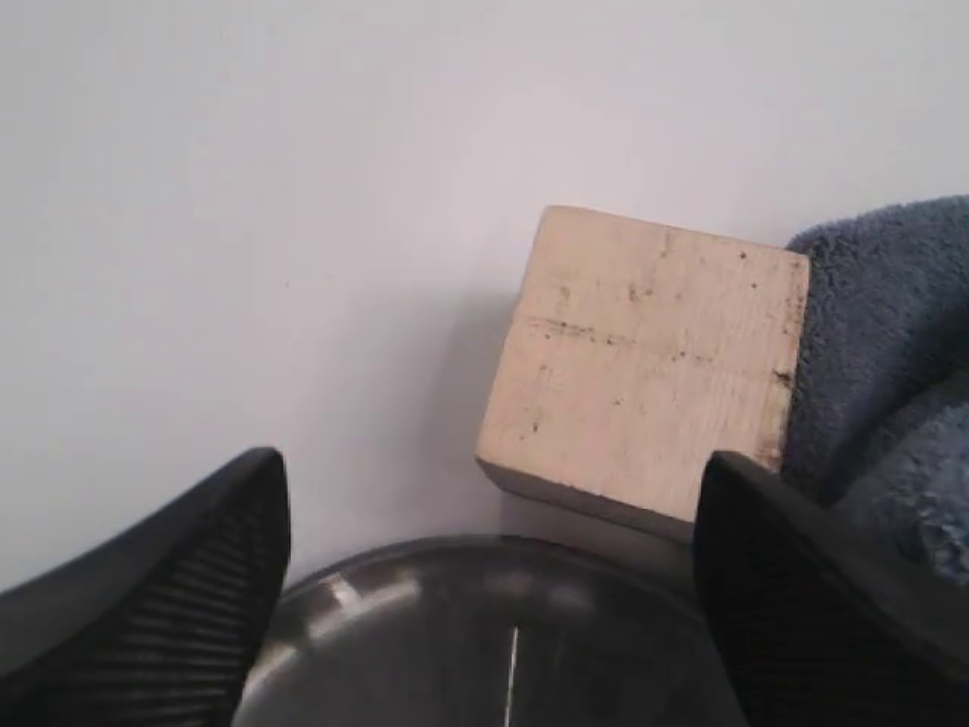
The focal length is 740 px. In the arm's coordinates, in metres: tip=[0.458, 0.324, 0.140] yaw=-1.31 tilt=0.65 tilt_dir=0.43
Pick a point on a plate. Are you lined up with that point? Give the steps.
Plate: pixel (500, 638)
Going straight down, the gripper lands at: (529, 547)
Error right in the picture ≈ -0.011 m
Error up in the picture ≈ -0.028 m
Picture right, in the arm's axes = (cos(yaw), sin(yaw)) = (cos(-1.31), sin(-1.31)) = (0.258, -0.966)
Picture up, in the arm's axes = (-sin(yaw), cos(yaw)) = (0.966, 0.258)
Move = error right * picture right + error up * picture up = -0.011 * (0.258, -0.966) + (-0.028) * (0.966, 0.258) = (-0.030, 0.003) m
New position = tip + move = (0.458, 0.324) + (-0.030, 0.003) = (0.428, 0.327) m
Length of the move = sqrt((-0.030)^2 + 0.003^2) = 0.030 m
Lined up (within 0.02 m)? 0.030 >= 0.02, so no
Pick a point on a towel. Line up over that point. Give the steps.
Towel: pixel (886, 349)
Going straight down, the gripper lands at: (529, 547)
Error right in the picture ≈ 0.102 m
Error up in the picture ≈ 0.056 m
Picture right, in the arm's axes = (cos(yaw), sin(yaw)) = (cos(-1.31), sin(-1.31)) = (0.258, -0.966)
Picture up, in the arm's axes = (-sin(yaw), cos(yaw)) = (0.966, 0.258)
Move = error right * picture right + error up * picture up = 0.102 * (0.258, -0.966) + 0.056 * (0.966, 0.258) = (0.080, -0.084) m
New position = tip + move = (0.458, 0.324) + (0.080, -0.084) = (0.538, 0.240) m
Length of the move = sqrt(0.080^2 + (-0.084)^2) = 0.116 m
Lined up to begin with (within 0.02 m)? 0.116 >= 0.02, so no
